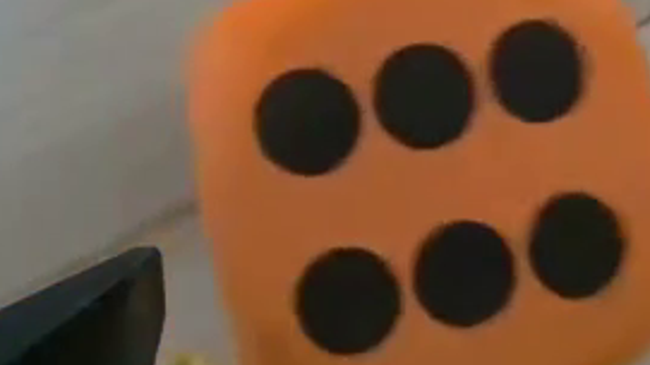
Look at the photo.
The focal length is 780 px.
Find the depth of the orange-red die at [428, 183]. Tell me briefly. Estimated at 12.3 cm.
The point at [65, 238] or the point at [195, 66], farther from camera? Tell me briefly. The point at [65, 238] is the more distant one.
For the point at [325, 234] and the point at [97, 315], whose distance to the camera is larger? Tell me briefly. The point at [325, 234] is farther.
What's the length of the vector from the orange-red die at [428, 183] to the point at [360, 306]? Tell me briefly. The distance is about 2.2 cm.
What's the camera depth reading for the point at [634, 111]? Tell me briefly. Roughly 12.4 cm.
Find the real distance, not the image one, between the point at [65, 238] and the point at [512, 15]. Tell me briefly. I'd say 13.1 cm.
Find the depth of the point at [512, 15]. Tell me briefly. About 12.3 cm.
